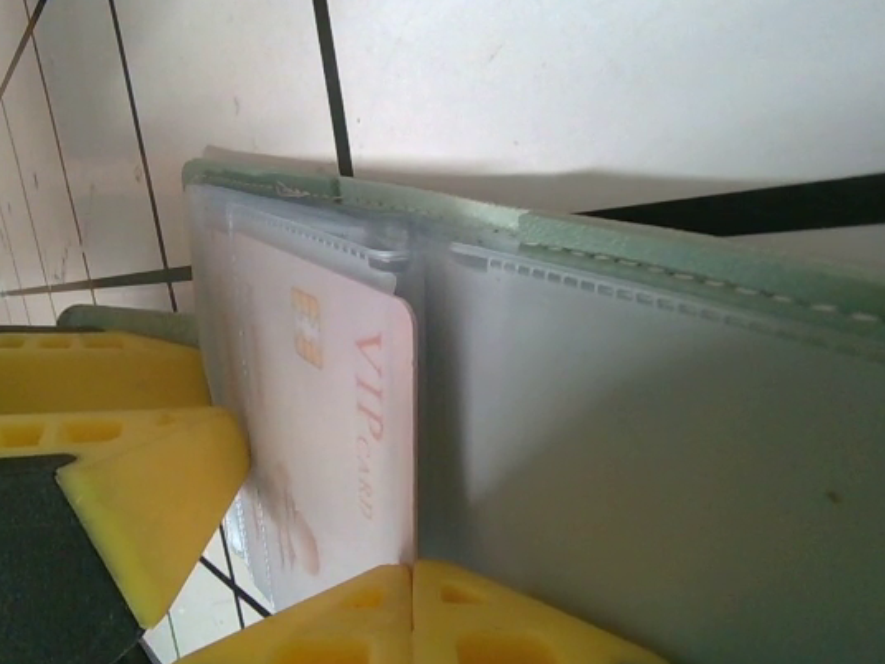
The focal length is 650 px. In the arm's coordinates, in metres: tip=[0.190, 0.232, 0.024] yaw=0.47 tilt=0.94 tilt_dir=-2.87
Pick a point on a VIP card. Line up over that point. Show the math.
VIP card: at (339, 418)
Spot straight below the gripper: (462, 573)
Error right in the picture ≈ -0.020 m
Error up in the picture ≈ 0.021 m
Picture right, in the arm's axes = (cos(yaw), sin(yaw)) = (cos(0.47), sin(0.47)) = (0.892, 0.453)
Picture up, in the arm's axes = (-sin(yaw), cos(yaw)) = (-0.453, 0.892)
Move = error right · picture right + error up · picture up = -0.020 · (0.892, 0.453) + 0.021 · (-0.453, 0.892) = (-0.027, 0.010) m
New position = tip + move = (0.190, 0.232) + (-0.027, 0.010) = (0.163, 0.242) m
Distance to move = √((-0.027)² + 0.010²) = 0.029 m
Lined up already (within 0.02 m)? 0.029 ≥ 0.02, so no
